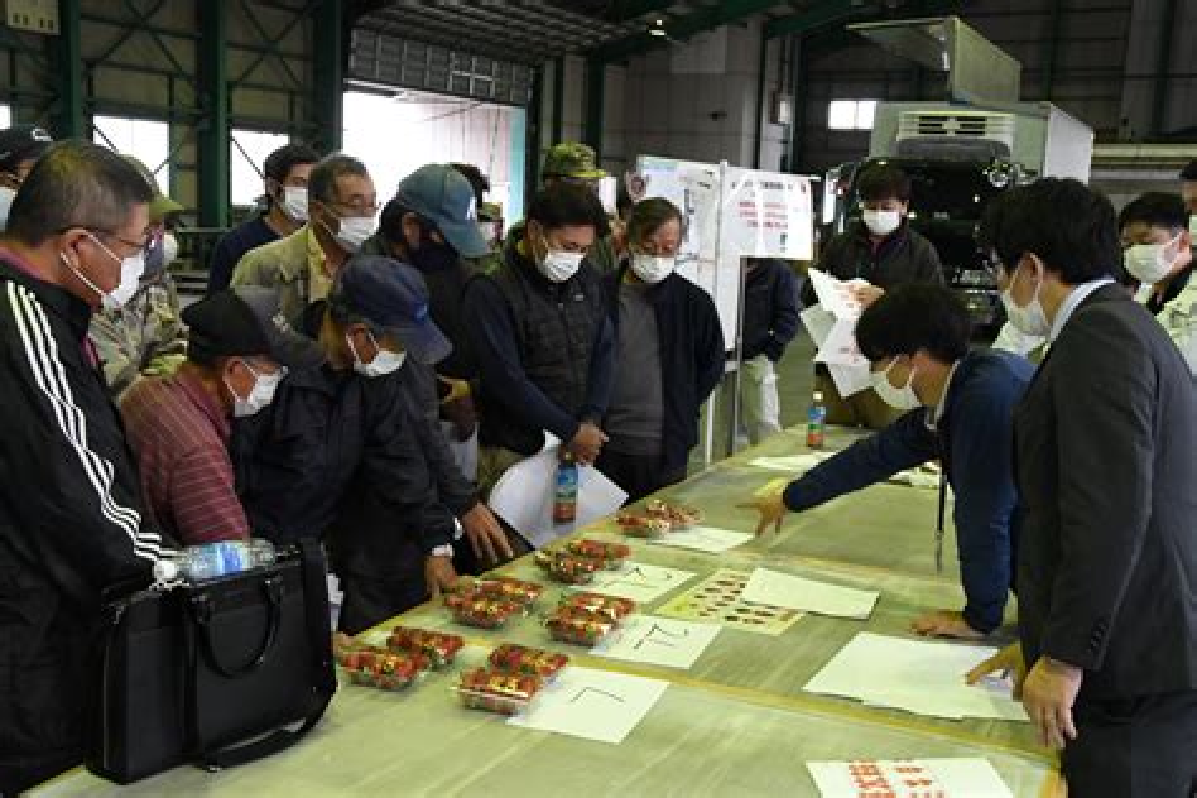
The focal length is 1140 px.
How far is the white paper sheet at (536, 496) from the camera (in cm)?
304.7
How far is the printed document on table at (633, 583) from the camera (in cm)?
236.3
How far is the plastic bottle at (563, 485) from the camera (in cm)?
302.7
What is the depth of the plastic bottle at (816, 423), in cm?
390.2
